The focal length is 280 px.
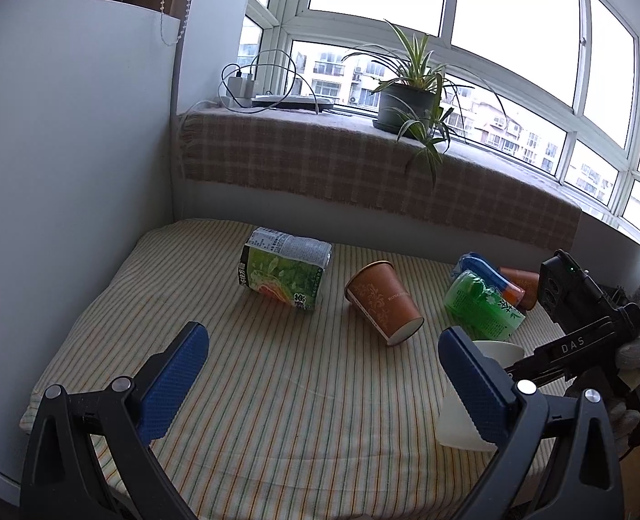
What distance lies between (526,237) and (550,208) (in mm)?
90

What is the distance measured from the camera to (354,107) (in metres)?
1.102

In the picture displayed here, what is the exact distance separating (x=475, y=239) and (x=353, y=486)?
51.3 cm

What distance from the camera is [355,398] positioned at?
24.7cm

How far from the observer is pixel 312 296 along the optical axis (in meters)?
0.304

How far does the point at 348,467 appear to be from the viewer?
185 millimetres

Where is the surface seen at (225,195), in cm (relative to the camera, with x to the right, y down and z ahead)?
(-18.4, -12.4, 51.5)

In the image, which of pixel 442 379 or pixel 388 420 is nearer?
pixel 388 420

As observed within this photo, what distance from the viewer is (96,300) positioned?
273 millimetres

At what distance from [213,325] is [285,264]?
10.8 cm

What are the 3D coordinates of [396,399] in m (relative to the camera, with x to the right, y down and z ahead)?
(0.077, 0.142, 0.250)

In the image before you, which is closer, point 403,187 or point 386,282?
point 386,282

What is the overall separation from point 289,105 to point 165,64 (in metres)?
0.356

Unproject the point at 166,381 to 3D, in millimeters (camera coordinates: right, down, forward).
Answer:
(-49, 39, 73)

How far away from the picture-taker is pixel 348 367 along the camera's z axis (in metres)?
0.279

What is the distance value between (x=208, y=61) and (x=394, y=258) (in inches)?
22.85

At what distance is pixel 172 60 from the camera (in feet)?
1.184

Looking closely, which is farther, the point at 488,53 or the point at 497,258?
the point at 488,53

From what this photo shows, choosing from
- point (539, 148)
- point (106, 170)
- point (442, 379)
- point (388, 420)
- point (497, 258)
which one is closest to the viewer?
point (388, 420)

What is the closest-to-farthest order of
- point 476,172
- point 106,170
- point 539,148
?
1. point 106,170
2. point 476,172
3. point 539,148

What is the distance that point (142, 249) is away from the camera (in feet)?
1.271

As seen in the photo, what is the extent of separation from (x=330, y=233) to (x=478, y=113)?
3.603ft

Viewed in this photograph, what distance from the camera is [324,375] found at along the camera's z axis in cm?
26.7
